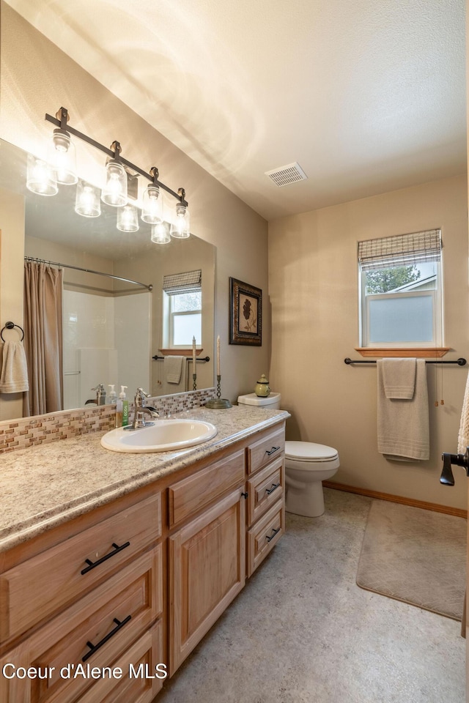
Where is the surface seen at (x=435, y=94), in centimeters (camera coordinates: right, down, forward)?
(104, -133, 158)

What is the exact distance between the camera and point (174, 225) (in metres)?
1.88

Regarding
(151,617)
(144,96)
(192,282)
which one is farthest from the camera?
(192,282)

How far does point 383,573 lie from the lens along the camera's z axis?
173cm

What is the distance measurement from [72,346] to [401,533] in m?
2.38

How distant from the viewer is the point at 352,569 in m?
1.76

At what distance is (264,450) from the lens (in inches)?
65.7

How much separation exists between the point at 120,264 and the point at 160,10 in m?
1.01

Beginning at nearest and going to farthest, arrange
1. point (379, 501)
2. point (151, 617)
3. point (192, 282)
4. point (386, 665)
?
point (151, 617) < point (386, 665) < point (192, 282) < point (379, 501)

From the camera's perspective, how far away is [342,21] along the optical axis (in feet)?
4.10

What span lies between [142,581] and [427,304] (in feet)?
8.68

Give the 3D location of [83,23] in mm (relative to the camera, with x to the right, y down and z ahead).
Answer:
(-603, -1314, 1227)

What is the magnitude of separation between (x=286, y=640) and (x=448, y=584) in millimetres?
971

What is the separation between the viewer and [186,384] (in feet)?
6.58

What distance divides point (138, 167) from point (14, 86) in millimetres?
600

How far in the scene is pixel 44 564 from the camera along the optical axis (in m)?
0.71

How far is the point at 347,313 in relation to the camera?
2729 millimetres

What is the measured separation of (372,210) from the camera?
263 centimetres

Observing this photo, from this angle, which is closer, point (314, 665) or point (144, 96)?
point (314, 665)

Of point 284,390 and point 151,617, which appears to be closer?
point 151,617

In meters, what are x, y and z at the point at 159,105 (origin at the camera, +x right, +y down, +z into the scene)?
(-0.40, -1.31, 1.63)

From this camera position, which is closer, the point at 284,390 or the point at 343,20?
the point at 343,20

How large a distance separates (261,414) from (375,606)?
3.56 feet
